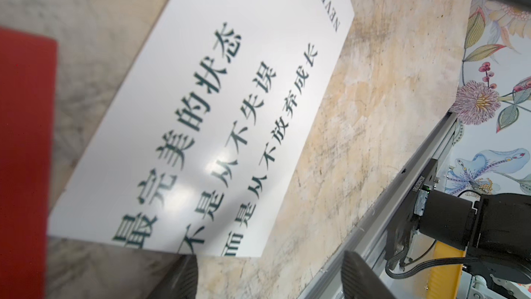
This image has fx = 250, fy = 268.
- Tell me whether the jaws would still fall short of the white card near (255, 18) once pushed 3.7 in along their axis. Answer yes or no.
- No
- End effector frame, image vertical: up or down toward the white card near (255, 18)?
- Up
